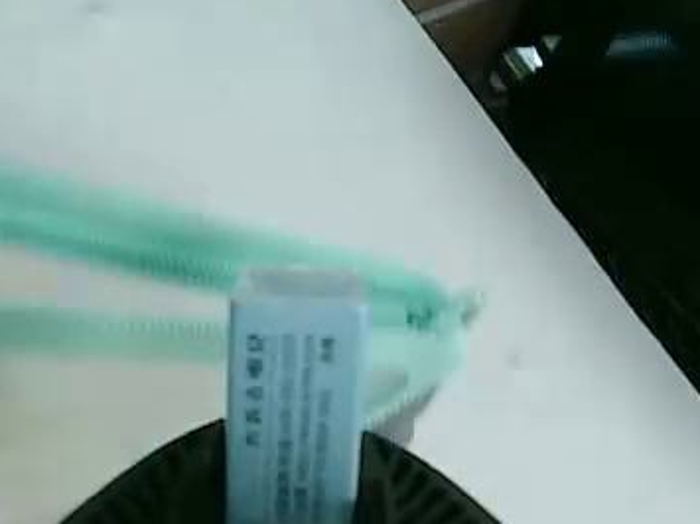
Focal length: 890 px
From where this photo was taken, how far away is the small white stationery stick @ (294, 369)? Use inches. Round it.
4 in.
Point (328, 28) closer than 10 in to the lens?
Nope.
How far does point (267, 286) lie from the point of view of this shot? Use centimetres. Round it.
11 cm.
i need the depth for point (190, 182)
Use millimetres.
434 mm.
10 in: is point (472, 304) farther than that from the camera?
Yep.
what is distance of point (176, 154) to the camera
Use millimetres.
439 mm.
